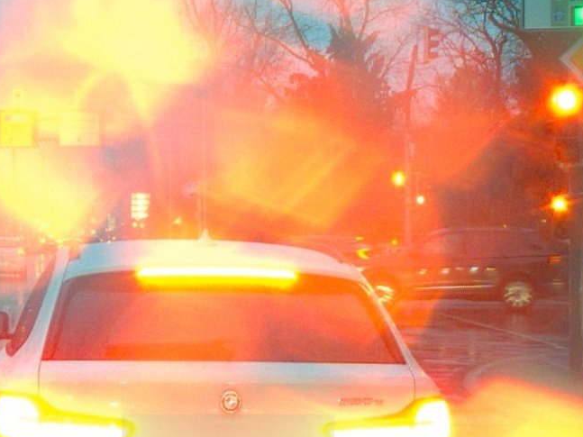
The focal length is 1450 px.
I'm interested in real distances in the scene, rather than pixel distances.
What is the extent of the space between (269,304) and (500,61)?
41.0 feet

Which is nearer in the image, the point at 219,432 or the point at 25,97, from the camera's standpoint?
the point at 219,432

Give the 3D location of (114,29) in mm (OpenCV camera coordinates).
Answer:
(-8358, -8562, 68520)

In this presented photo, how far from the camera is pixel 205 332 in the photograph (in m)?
4.90

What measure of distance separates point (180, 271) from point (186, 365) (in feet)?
1.06

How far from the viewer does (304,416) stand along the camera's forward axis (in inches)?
193

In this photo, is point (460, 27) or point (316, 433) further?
point (460, 27)

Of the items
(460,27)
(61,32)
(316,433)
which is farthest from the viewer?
(61,32)

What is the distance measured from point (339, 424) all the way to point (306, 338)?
0.29 m

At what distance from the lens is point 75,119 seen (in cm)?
6860

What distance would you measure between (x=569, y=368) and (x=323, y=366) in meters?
0.80

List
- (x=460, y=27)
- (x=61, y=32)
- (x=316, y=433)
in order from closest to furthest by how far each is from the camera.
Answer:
1. (x=316, y=433)
2. (x=460, y=27)
3. (x=61, y=32)

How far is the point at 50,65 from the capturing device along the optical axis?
68.4 m

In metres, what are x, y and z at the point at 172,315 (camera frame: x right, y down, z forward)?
(-0.40, 0.31, 4.90)

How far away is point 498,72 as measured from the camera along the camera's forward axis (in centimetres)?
1703

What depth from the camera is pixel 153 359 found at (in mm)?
4885

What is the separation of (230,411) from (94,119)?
6470 centimetres

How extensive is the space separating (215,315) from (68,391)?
21.9 inches

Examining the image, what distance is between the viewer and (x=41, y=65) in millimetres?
68217

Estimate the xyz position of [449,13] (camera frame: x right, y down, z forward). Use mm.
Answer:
(1783, -2244, 16997)

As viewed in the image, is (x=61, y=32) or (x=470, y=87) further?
(x=61, y=32)

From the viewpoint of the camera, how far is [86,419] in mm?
4823

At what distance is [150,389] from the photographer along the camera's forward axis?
483 cm
